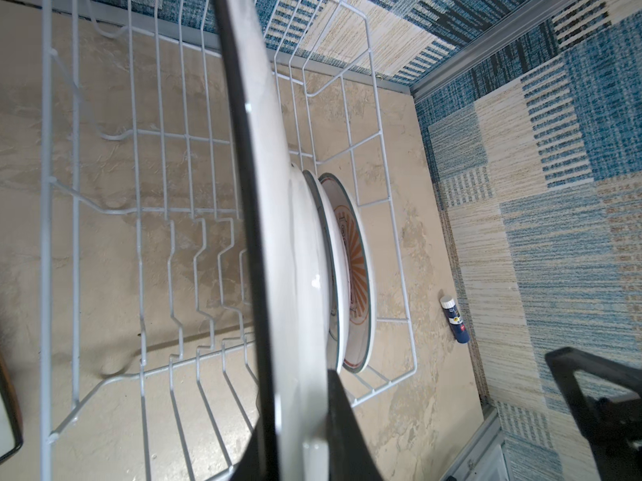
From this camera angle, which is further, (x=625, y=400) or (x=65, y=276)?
(x=65, y=276)

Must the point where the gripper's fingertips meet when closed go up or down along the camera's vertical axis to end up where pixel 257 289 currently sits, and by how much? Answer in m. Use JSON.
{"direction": "up", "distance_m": 0.038}

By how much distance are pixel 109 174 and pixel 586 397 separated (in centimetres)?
42.6

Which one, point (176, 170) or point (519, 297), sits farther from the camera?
point (519, 297)

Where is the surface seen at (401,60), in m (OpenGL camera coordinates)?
(0.167, 0.352, -0.561)

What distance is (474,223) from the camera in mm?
632

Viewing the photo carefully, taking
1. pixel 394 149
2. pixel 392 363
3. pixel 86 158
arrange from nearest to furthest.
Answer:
pixel 86 158
pixel 392 363
pixel 394 149

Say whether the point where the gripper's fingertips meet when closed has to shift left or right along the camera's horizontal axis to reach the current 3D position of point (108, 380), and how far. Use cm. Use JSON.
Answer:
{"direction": "left", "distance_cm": 19.5}

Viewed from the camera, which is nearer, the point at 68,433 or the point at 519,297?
the point at 68,433

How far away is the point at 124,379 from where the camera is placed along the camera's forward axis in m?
0.255

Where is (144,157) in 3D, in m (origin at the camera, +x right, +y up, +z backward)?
(-0.197, 0.086, -0.289)

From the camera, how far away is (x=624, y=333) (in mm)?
476

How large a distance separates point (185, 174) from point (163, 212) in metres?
0.050

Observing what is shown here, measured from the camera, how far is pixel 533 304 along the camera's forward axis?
0.569 metres

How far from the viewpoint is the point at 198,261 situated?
0.309 meters

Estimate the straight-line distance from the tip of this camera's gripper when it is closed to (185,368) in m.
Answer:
0.252

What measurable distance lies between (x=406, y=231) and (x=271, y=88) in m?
0.520

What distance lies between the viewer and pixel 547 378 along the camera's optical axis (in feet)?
1.869

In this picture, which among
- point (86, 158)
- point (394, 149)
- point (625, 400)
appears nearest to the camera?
point (625, 400)

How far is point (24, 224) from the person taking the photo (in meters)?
0.226

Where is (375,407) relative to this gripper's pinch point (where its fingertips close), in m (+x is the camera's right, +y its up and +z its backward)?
(0.091, -0.200, -0.345)

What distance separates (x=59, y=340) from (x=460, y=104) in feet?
2.520

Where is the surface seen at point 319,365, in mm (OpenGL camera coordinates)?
(-1, -32, -74)

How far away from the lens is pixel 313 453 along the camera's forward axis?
0.063 meters

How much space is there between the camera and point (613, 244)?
0.468 metres

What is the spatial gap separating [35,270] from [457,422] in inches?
27.55

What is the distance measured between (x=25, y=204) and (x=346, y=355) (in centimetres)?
31.0
